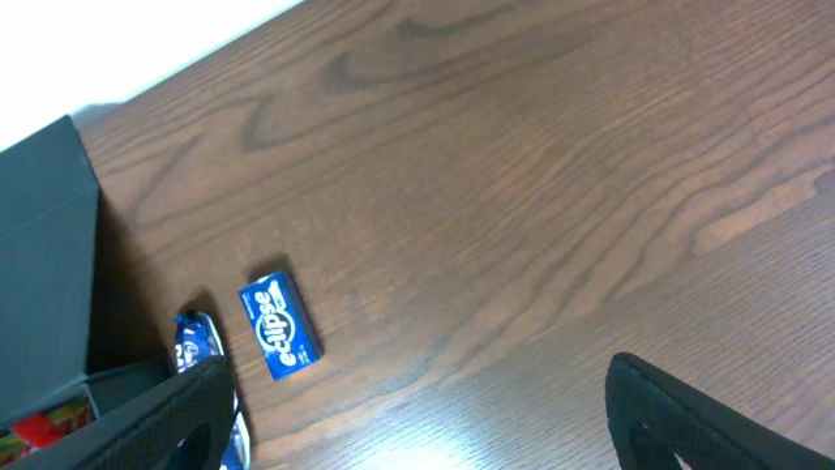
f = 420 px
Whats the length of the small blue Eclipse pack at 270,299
About 75 mm.
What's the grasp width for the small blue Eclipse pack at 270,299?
About 42 mm.
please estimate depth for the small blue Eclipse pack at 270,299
About 332 mm.
